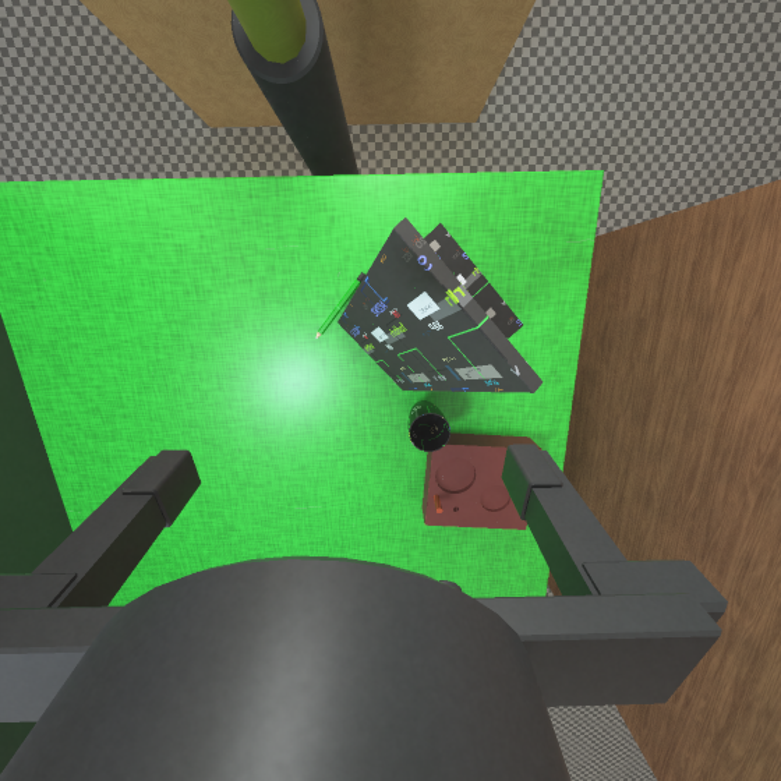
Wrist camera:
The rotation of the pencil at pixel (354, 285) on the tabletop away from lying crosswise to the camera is 51 deg.
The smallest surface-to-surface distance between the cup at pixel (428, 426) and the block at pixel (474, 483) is 0.6 cm.
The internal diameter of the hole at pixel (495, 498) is 4.1 cm.
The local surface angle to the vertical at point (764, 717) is 0 deg.
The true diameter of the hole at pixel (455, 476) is 5.3 cm.
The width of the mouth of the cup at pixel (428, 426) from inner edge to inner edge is 4.6 cm.
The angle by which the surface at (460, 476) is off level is 0 deg.
